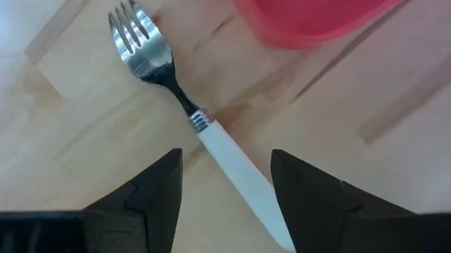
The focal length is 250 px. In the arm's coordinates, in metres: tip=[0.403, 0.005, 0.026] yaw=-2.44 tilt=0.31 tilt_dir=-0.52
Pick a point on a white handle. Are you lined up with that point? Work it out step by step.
White handle: at (235, 164)
Going straight down, the gripper lands at: (228, 149)
Offset right in the image ≈ 0.004 m
Offset up in the image ≈ -0.008 m
Image right, in the arm's axes = (cos(yaw), sin(yaw)) = (cos(-2.44), sin(-2.44)) = (-0.764, -0.645)
Image up, in the arm's axes = (-sin(yaw), cos(yaw)) = (0.645, -0.764)
Move = offset right × image right + offset up × image up = 0.004 × (-0.764, -0.645) + (-0.008) × (0.645, -0.764) = (-0.008, 0.004) m
Goal = tip + move = (0.403, 0.005) + (-0.008, 0.004) = (0.395, 0.009) m
Distance to move = √((-0.008)² + 0.004²) = 0.009 m
Lined up (within 0.02 m)? 0.009 < 0.02, so yes
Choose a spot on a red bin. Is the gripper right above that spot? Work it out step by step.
Red bin: at (327, 5)
Going straight down, the gripper lands at: (228, 149)
Offset right in the image ≈ 0.049 m
Offset up in the image ≈ 0.074 m
Image right, in the arm's axes = (cos(yaw), sin(yaw)) = (cos(-2.44), sin(-2.44)) = (-0.764, -0.645)
Image up, in the arm's axes = (-sin(yaw), cos(yaw)) = (0.645, -0.764)
Move = offset right × image right + offset up × image up = 0.049 × (-0.764, -0.645) + 0.074 × (0.645, -0.764) = (0.010, -0.088) m
Goal = tip + move = (0.403, 0.005) + (0.010, -0.088) = (0.413, -0.083) m
Distance to move = √(0.010² + (-0.088)²) = 0.089 m
Lined up (within 0.02 m)? 0.089 ≥ 0.02, so no
